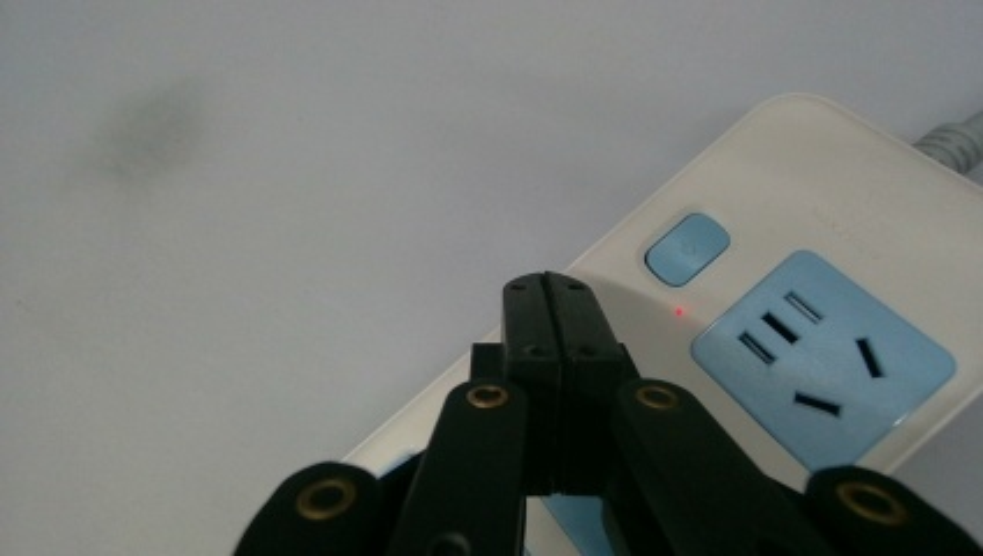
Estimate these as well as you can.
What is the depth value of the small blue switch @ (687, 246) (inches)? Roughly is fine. 4 in
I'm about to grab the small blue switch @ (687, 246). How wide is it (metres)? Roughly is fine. 0.01 m
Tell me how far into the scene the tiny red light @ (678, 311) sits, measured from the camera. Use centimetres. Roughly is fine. 11 cm
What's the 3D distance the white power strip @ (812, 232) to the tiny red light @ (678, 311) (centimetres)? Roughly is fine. 3 cm
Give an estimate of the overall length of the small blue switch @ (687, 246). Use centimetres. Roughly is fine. 2 cm
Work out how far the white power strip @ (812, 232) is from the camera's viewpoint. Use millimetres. 106 mm
